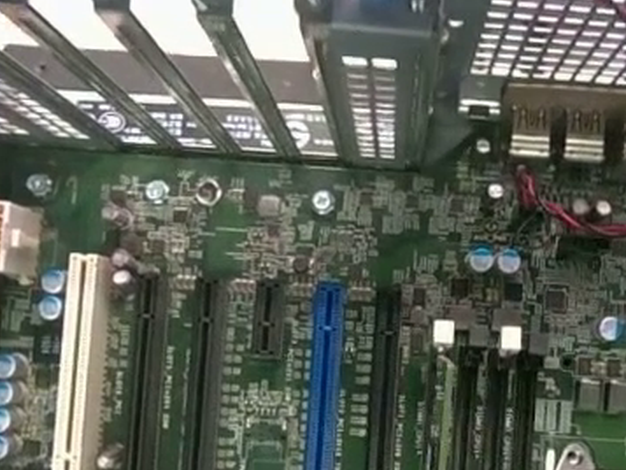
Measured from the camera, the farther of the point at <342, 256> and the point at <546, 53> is the point at <342, 256>.
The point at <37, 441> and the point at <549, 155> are 20.2 cm apart.
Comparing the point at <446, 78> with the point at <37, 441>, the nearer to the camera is the point at <446, 78>.
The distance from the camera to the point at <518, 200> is 23.8 cm.
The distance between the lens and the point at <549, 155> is 23.3 cm.
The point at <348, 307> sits 23.9 cm from the camera.
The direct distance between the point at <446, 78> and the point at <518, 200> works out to 5.4 cm.
